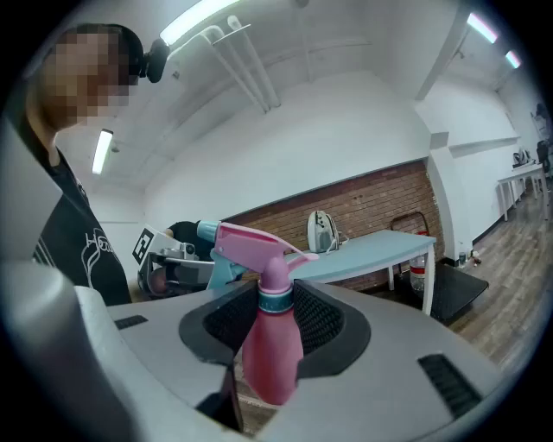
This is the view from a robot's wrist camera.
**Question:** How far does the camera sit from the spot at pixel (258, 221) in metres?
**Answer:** 1.75

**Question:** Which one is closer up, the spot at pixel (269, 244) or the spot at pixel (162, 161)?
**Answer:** spot at pixel (269, 244)

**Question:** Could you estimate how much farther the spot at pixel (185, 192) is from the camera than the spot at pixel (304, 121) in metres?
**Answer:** 0.61

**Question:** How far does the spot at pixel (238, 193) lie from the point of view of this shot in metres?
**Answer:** 1.71

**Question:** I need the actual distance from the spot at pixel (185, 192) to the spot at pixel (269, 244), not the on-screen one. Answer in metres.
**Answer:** 2.61

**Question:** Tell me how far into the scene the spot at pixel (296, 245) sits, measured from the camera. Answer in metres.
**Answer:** 1.59

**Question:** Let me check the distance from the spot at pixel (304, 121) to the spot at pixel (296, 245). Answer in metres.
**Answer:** 1.62

